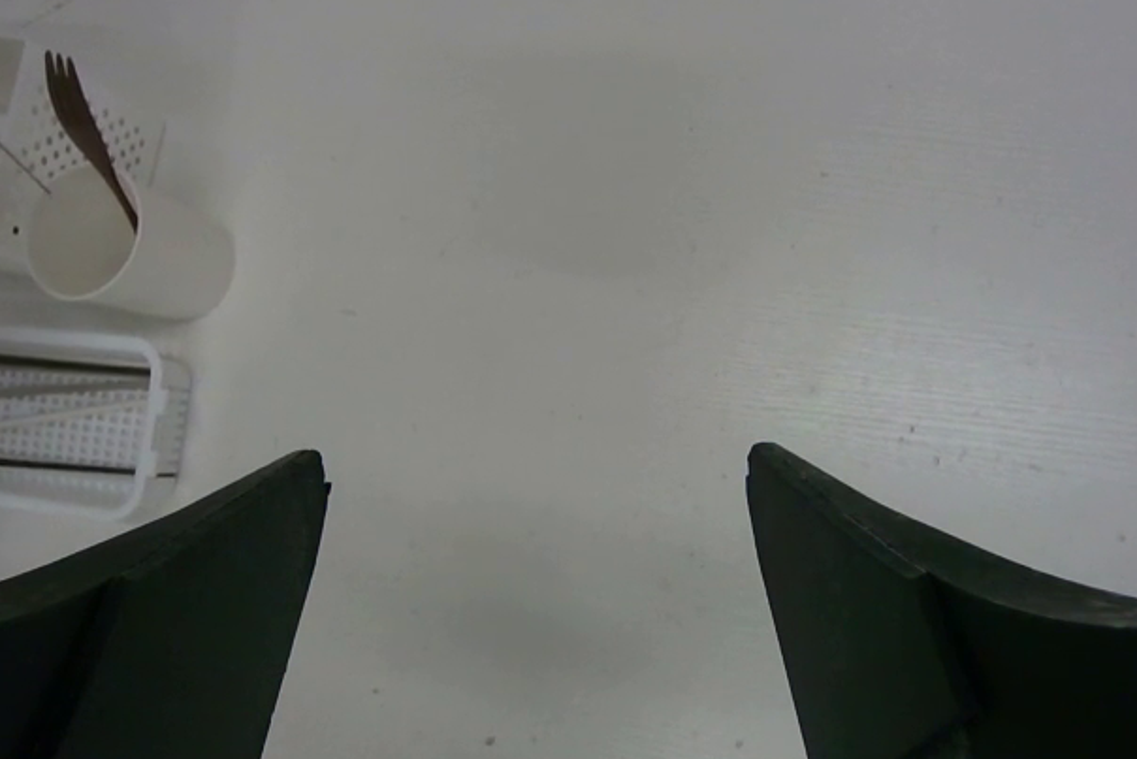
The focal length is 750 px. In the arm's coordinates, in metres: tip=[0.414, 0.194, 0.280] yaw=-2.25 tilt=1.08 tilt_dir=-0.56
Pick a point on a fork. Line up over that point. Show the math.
Fork: pixel (64, 89)
Going straight down, the gripper lands at: (659, 493)
Error right in the picture: about -0.265 m
Error up in the picture: about 0.193 m
Picture right, in the arm's axes = (cos(yaw), sin(yaw)) = (cos(-2.25), sin(-2.25)) = (-0.628, -0.778)
Picture up, in the arm's axes = (-sin(yaw), cos(yaw)) = (0.778, -0.628)
Move = error right * picture right + error up * picture up = -0.265 * (-0.628, -0.778) + 0.193 * (0.778, -0.628) = (0.317, 0.085) m
Target = tip + move = (0.414, 0.194) + (0.317, 0.085) = (0.731, 0.279) m
Distance to move = sqrt(0.317^2 + 0.085^2) = 0.328 m
Lined up before moving (within 0.02 m)? 0.328 >= 0.02, so no
